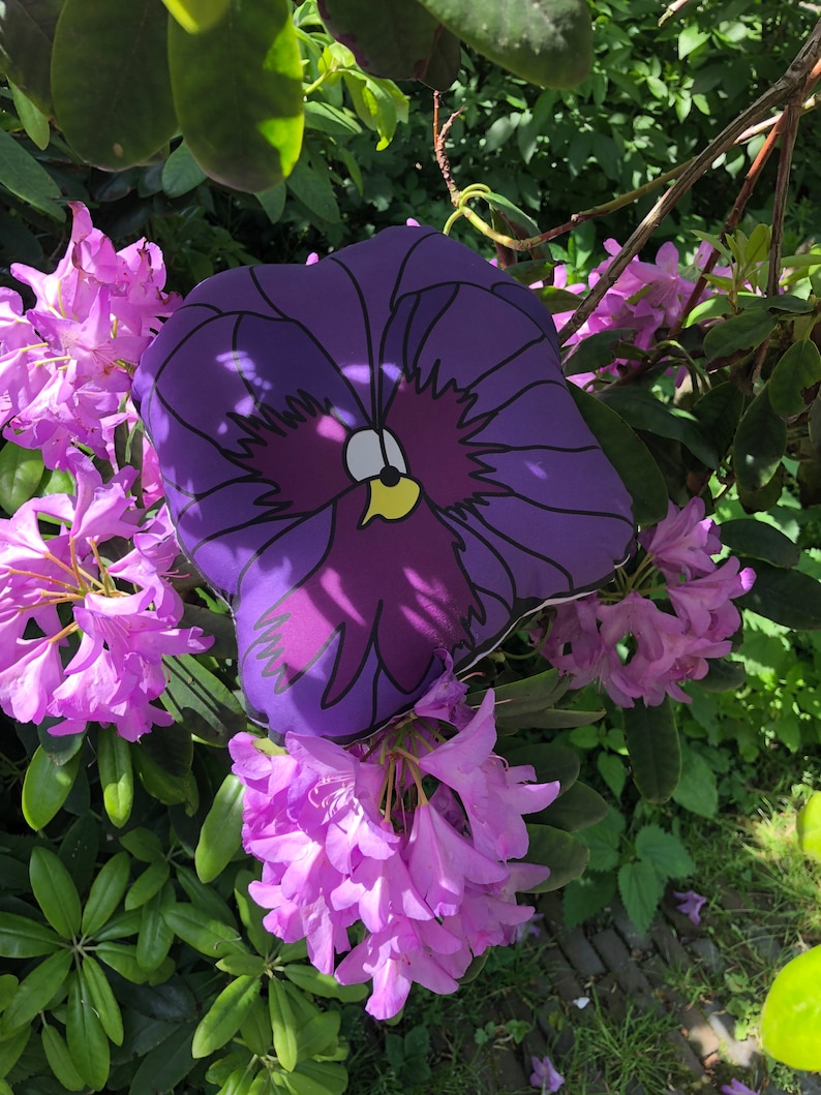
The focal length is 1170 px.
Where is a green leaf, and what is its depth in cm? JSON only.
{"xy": [626, 457], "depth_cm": 78.7}
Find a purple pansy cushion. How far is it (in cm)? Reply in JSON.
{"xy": [375, 472], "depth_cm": 69.8}
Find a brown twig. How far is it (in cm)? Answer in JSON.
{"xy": [443, 146], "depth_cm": 90.2}
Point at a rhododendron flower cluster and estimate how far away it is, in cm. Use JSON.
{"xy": [394, 845], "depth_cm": 61.7}
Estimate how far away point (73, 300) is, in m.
0.779
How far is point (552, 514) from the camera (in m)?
0.691
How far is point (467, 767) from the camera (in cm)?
62.6
